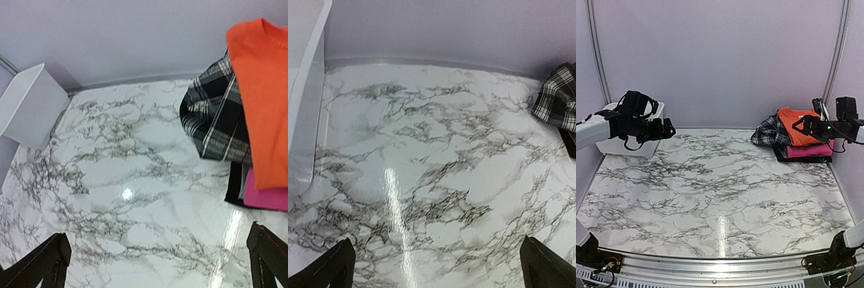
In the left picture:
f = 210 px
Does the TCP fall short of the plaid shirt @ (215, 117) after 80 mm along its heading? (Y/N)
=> Y.
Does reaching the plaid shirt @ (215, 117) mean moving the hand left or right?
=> Right.
